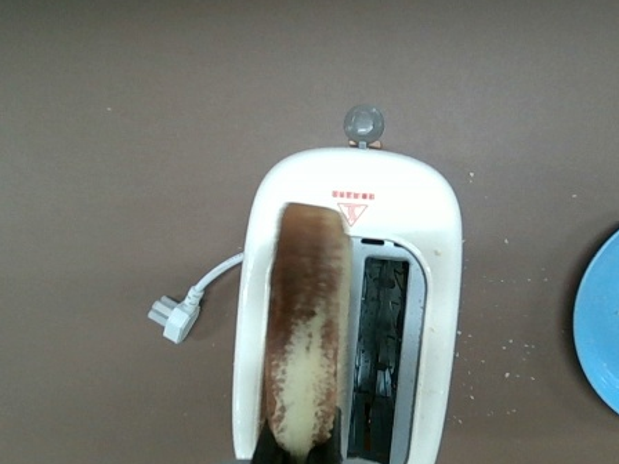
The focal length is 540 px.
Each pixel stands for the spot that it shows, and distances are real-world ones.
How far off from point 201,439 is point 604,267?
385 millimetres

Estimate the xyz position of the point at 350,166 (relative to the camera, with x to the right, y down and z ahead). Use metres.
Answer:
(0.023, -0.037, 0.301)

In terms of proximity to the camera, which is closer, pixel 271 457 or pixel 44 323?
pixel 271 457

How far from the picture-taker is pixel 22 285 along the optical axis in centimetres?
49.9

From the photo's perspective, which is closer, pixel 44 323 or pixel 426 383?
pixel 426 383

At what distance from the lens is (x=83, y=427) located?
0.50 meters

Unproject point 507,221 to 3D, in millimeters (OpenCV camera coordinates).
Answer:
(170, -9, 450)

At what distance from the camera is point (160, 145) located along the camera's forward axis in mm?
476

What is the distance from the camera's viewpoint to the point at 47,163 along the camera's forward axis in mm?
488

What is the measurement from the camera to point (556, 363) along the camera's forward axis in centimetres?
45.3

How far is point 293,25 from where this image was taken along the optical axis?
45.7cm

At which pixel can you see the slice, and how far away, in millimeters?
(306,327), 137 millimeters

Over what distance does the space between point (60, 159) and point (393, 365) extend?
0.35 metres

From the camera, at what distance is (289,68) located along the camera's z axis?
45.9 cm

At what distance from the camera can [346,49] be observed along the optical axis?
453 millimetres

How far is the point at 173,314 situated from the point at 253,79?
8.31 inches

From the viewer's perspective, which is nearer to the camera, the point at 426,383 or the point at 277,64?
the point at 426,383

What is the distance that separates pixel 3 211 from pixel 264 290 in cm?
31.6
